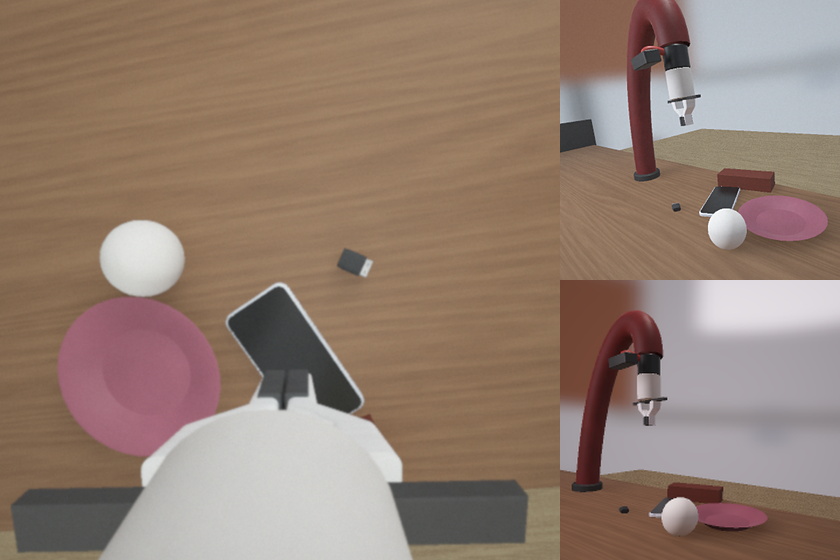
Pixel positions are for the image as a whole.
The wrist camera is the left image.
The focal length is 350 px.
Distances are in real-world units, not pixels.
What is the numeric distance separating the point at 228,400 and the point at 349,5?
383 millimetres

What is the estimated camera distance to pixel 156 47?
1.057ft

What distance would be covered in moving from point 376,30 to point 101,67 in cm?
25.0

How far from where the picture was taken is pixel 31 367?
392 millimetres

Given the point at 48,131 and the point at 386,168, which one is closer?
the point at 386,168

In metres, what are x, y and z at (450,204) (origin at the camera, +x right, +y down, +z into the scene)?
(0.156, -0.069, 0.300)

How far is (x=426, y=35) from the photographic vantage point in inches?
11.16

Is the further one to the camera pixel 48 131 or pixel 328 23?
pixel 48 131

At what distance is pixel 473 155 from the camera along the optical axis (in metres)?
0.290

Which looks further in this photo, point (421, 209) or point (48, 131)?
point (48, 131)

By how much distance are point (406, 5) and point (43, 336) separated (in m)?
0.467

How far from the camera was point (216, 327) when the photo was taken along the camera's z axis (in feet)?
1.157

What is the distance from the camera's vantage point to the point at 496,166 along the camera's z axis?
28.9 centimetres

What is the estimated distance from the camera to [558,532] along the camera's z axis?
1126 mm

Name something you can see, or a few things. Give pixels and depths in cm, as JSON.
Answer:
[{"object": "plate", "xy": [136, 374], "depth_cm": 36.9}, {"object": "phone", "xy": [292, 347], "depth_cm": 33.4}, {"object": "plug", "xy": [354, 263], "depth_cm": 31.1}, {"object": "ball", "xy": [141, 258], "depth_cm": 28.6}]

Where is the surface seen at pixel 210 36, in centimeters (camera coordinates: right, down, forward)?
(-5.9, -21.6, 31.3)

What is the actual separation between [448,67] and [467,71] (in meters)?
0.016

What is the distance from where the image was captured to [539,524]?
1.133m
